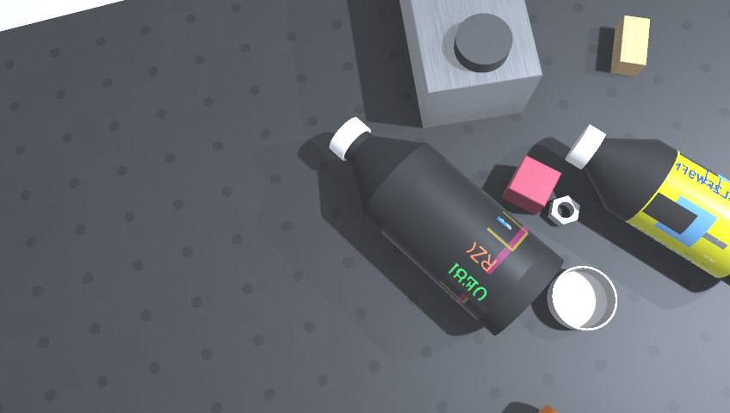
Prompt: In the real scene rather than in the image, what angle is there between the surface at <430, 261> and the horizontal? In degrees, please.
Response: 59 deg.

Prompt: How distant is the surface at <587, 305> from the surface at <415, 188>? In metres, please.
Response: 0.158 m.

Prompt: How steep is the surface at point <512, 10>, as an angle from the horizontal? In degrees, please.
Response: 0 deg.

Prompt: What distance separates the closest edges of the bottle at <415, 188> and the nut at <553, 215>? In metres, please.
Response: 0.034 m.

